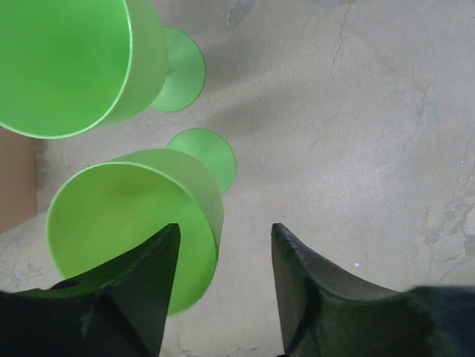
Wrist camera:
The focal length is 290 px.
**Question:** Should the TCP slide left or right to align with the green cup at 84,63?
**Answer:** Left

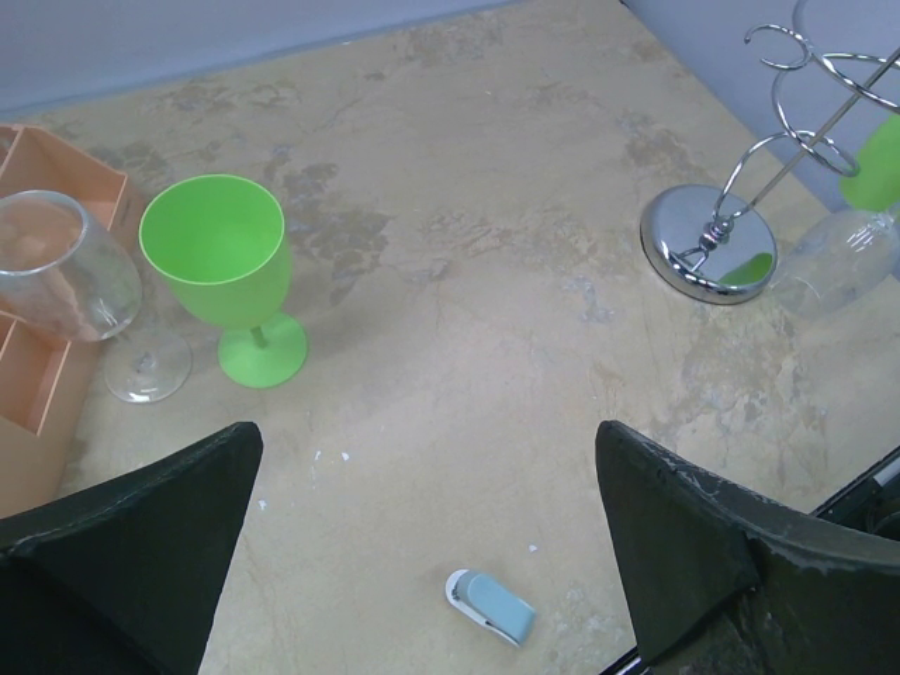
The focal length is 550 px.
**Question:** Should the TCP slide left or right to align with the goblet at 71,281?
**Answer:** Left

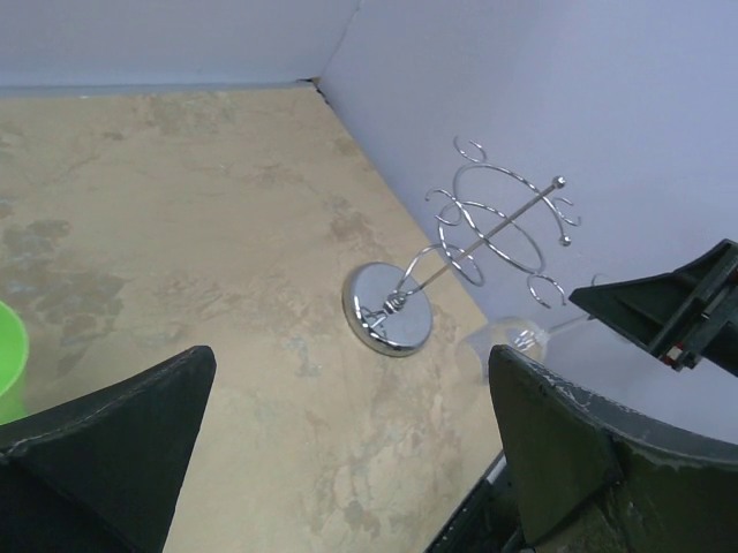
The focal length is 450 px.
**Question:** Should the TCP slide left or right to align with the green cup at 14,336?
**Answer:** Left

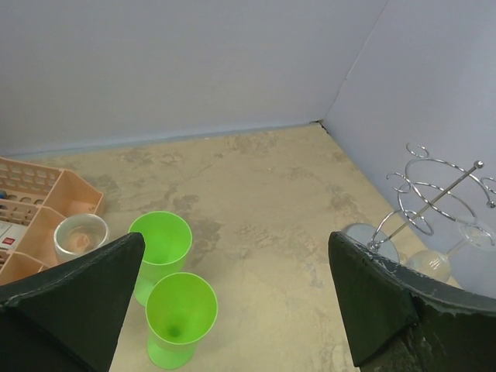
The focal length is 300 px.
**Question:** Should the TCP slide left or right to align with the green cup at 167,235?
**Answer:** Left

